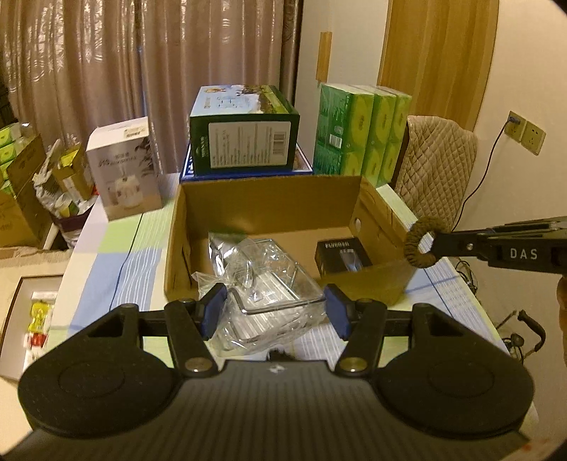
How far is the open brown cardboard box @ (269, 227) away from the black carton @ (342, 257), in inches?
6.1 in.
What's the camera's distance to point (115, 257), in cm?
43.6 cm.
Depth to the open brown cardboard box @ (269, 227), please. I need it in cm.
50.6 cm.
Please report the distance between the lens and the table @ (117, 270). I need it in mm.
416 mm.
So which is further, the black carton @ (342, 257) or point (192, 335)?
The black carton @ (342, 257).
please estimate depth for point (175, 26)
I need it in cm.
99.2 cm.
